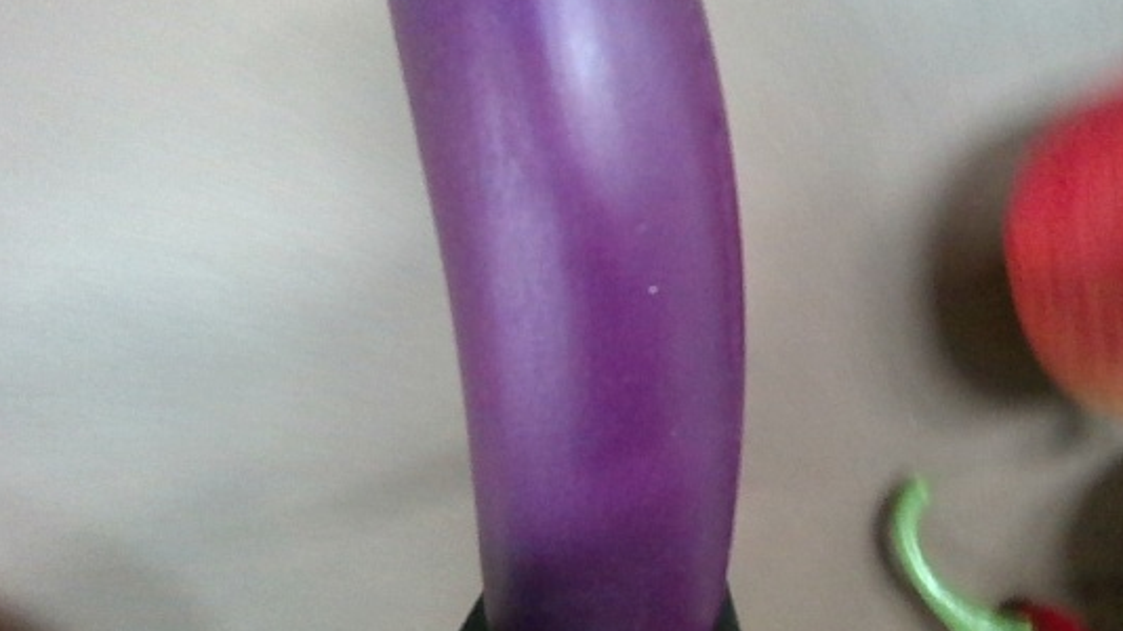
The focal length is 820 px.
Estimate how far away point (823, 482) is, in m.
0.21
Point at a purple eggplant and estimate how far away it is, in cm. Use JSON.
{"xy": [552, 30], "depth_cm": 8.5}
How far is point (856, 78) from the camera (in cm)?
19.0
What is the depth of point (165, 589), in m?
0.22
